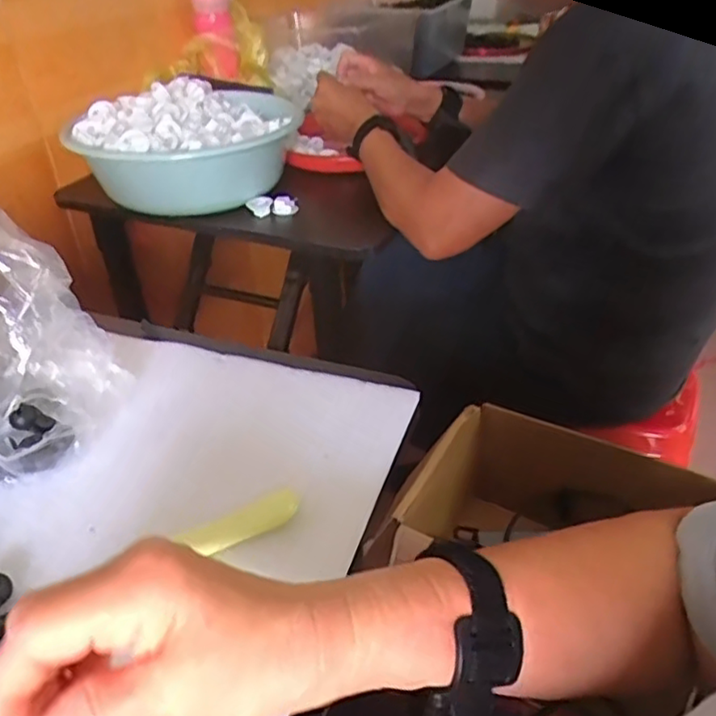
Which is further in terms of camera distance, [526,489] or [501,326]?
[501,326]

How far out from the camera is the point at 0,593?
339 millimetres

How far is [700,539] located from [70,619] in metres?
0.296

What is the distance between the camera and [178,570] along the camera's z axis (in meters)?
0.233

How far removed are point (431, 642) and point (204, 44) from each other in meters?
1.010

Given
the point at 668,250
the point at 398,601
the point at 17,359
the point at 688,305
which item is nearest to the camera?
the point at 398,601

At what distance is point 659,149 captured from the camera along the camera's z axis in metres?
0.655

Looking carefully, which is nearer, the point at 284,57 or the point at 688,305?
the point at 688,305

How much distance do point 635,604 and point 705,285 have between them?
636mm

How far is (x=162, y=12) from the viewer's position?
3.219 ft

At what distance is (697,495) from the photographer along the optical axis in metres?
0.677

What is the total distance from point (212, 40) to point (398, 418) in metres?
0.834

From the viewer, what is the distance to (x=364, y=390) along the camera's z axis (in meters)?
0.486

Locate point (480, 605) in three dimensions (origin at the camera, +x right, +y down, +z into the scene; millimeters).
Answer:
(56, 114, 292)

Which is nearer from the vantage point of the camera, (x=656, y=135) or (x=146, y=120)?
(x=656, y=135)

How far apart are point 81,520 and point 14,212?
1.981 ft

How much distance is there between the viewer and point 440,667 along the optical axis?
280mm

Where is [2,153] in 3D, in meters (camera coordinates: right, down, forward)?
(-0.451, -0.259, 0.806)

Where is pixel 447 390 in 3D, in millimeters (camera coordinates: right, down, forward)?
(151, 55, 1070)

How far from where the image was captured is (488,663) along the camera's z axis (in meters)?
0.283

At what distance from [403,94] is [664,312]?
466 mm

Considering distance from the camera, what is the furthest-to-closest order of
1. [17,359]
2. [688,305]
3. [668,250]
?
1. [688,305]
2. [668,250]
3. [17,359]

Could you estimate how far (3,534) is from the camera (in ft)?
1.242
